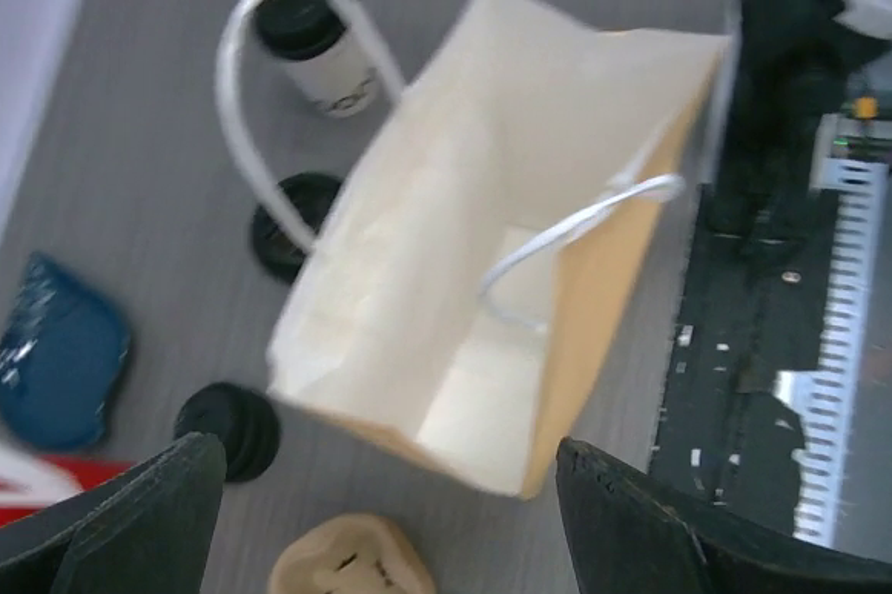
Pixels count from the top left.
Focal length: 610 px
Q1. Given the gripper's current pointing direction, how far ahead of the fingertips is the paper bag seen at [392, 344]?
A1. 15.4 centimetres

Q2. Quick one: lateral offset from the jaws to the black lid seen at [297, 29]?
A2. 7.6 centimetres to the left

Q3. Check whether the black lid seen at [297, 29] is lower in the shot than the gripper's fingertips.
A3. no

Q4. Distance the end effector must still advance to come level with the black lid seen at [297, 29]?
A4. 42.6 centimetres

